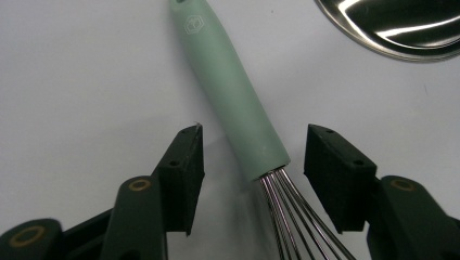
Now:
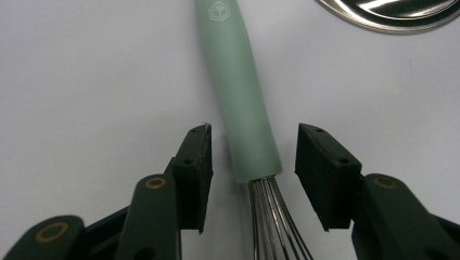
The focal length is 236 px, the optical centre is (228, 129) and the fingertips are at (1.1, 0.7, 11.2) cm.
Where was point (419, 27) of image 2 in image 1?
[433, 56]
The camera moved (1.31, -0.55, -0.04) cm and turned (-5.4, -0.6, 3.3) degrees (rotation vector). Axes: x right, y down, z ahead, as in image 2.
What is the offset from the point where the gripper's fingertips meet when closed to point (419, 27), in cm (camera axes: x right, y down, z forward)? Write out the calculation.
In image 1: (433, 56)
Lens distortion: small
Corrected for the turn = (433, 56) rotated by (5.4, 0.6, -3.3) degrees = (440, 17)
Shift in x = 440 - 419 = 21 px
Pixels from centre = 440 - 228 = 212 px
Depth = (focal length · move right - pixels from centre · move ahead) / shift = (236 · 1.31 - 212 · (-0.04)) / 21 = (309.16 - (-8.48)) / 21 = 317.64 / 21 = 15.1 cm
Right of the camera = (x - centre x) · depth / focal length = (419 - 228) · 15.1 / 236 = 12.2 cm
Down from the camera = (y - centre y) · depth / focal length = (27 - 129) · 15.1 / 236 = -6.5 cm
Offset = (right, down, depth) - fingertips = (12.2, -6.5, 15.1) - (1.1, 0.7, 11.2) = (11.1, -7.2, 3.9) cm
Would the fingertips close on that exact spot? no
